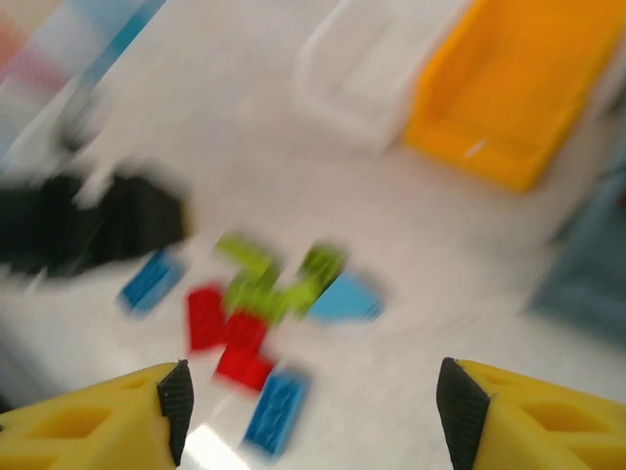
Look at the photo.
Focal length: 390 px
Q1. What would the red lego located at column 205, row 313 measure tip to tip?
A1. 6.1 cm

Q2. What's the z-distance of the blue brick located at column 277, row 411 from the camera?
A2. 31.8 cm

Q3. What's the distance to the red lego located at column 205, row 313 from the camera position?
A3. 37.2 cm

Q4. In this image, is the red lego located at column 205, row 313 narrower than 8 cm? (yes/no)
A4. yes

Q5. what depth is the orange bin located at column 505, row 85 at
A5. 39.0 cm

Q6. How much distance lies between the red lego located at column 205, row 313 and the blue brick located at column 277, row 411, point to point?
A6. 11.5 cm

